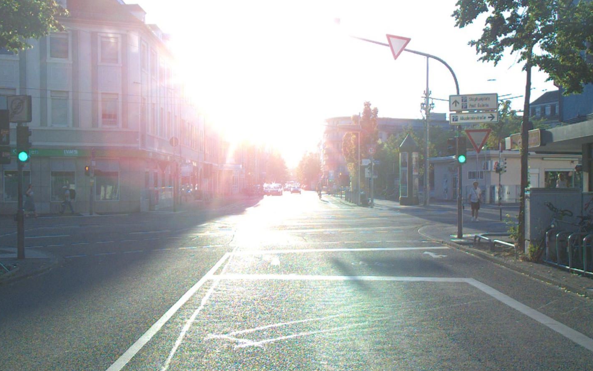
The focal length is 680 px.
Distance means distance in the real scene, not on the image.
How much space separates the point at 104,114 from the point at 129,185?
445 cm

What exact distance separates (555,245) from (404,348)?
7.50 metres

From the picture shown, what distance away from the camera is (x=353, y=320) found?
26.2ft

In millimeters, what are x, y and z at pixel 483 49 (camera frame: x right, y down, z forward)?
(4265, -2946, 15325)

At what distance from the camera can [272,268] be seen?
1288 centimetres

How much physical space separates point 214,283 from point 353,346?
4.76 metres

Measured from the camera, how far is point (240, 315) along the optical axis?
8.19 meters

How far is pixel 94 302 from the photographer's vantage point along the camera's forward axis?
30.8 ft

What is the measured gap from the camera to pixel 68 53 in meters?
41.0

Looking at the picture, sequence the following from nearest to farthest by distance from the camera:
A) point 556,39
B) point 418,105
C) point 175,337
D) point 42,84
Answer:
point 175,337
point 556,39
point 42,84
point 418,105

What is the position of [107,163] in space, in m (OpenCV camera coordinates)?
(-11.52, -1.30, 41.53)

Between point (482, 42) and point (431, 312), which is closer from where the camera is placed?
point (431, 312)

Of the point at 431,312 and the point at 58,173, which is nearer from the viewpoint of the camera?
the point at 431,312

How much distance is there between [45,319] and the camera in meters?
8.20

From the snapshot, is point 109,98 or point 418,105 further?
point 418,105

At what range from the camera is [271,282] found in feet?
36.2

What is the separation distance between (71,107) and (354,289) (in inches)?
1353

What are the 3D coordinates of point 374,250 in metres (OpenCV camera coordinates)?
(1.94, 1.54, 16.75)

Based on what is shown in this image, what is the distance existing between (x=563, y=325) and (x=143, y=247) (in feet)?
41.4

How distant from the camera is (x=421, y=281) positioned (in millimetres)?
11495

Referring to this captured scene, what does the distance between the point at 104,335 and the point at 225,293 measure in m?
3.01

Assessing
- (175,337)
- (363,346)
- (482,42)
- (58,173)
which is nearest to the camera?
(363,346)

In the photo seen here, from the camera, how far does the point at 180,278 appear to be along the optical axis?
11.8m
